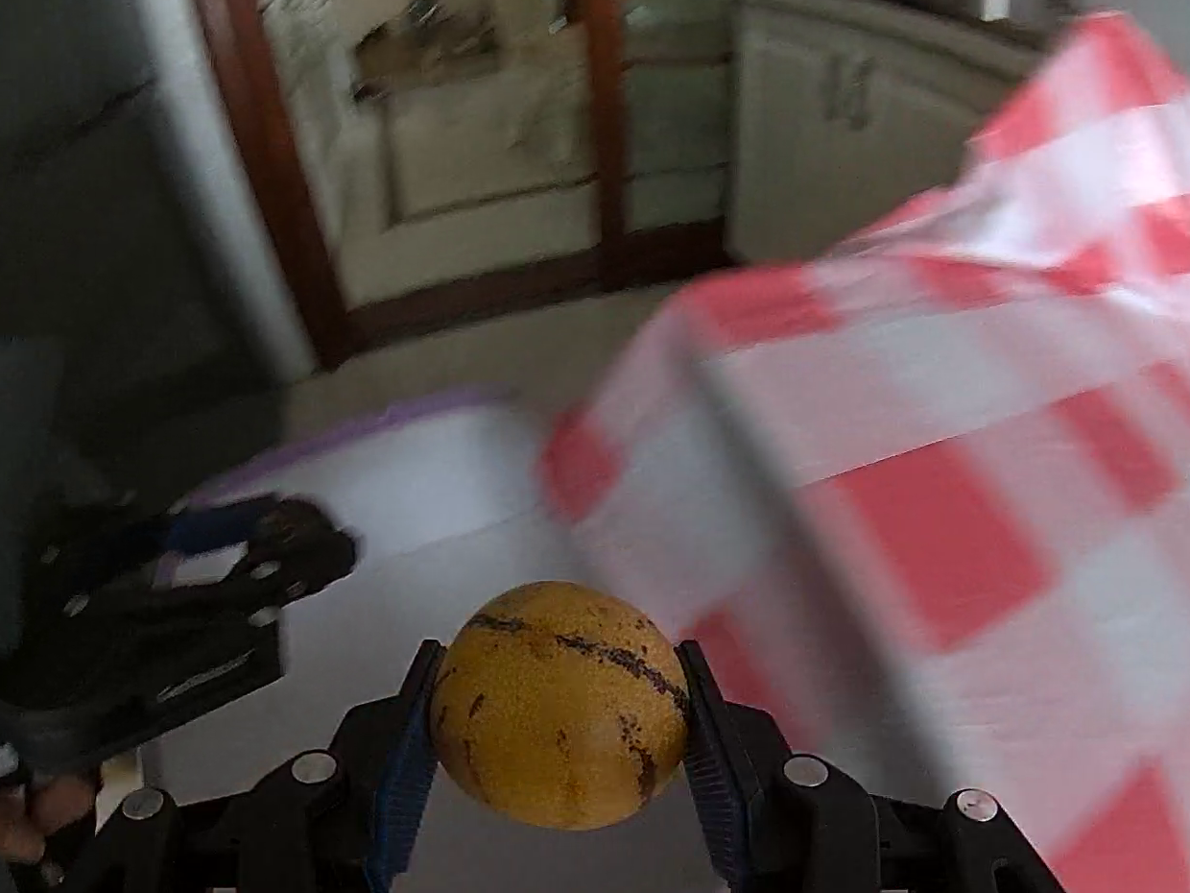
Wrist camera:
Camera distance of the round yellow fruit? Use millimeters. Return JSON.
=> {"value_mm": 90}
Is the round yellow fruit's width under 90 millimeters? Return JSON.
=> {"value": true}
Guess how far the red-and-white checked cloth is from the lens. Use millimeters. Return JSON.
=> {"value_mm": 136}
